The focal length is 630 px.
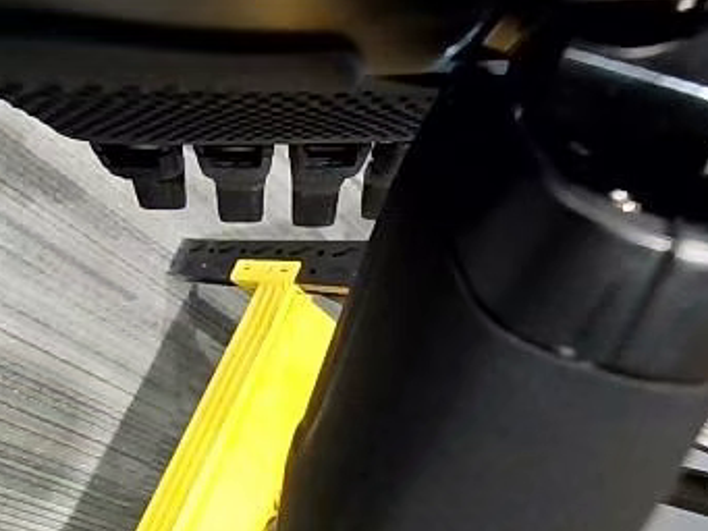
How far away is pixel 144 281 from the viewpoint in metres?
0.68

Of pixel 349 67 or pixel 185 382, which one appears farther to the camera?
pixel 185 382

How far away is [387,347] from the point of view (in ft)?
0.24

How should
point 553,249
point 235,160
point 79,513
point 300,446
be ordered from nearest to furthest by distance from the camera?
point 553,249 < point 300,446 < point 235,160 < point 79,513

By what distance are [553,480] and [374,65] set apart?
0.05 meters

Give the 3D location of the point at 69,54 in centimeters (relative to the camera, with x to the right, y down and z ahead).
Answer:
(-3.0, -2.2, 6.3)

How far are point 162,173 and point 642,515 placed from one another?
0.14 meters

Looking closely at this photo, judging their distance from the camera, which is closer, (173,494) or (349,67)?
(349,67)

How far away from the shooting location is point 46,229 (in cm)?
59.6

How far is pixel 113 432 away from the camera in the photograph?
672 millimetres

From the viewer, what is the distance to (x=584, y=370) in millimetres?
64

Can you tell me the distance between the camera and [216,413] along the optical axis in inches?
21.24

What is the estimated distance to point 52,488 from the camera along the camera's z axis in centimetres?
62.8

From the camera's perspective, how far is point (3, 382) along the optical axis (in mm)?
580

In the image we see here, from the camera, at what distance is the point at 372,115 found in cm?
8.6

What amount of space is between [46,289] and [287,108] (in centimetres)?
59.9

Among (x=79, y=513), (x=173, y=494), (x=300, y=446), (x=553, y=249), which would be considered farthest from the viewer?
(x=79, y=513)

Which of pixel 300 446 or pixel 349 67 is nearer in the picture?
pixel 349 67

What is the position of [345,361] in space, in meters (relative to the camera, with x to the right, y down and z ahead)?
(-0.001, 0.013, 0.081)

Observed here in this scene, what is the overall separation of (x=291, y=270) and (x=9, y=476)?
35.2 cm

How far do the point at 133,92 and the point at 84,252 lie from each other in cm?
60.2

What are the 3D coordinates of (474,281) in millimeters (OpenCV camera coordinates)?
(12, 2, 64)
